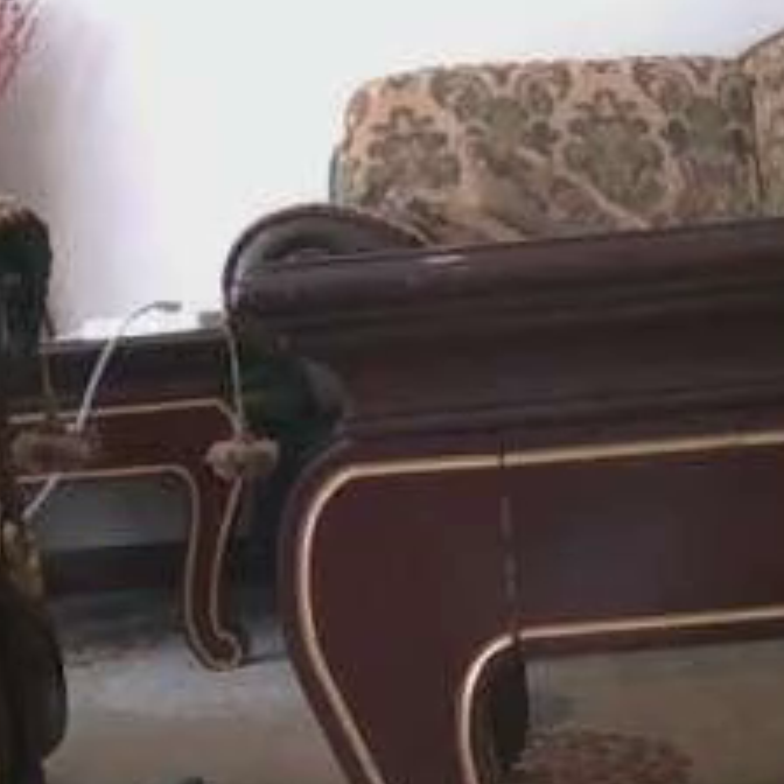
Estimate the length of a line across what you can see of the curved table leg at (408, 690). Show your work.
Real size ~ 10.8 cm
Opposite edges: (314, 701), (519, 678)
Size in pixels = sqrt((519 - 314)**2 + (701 - 678)**2) = 206 px
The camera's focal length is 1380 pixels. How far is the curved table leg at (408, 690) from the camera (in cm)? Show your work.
Distance from the camera = focal length * real size / size in pixels = 1380 * 10.8 / 206 = 72.3 cm
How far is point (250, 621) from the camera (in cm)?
216.4
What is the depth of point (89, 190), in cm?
281.1
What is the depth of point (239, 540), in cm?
208.9
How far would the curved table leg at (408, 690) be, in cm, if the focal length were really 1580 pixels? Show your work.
Distance from the camera = focal length * real size / size in pixels = 1580 * 10.8 / 206 = 82.8 cm
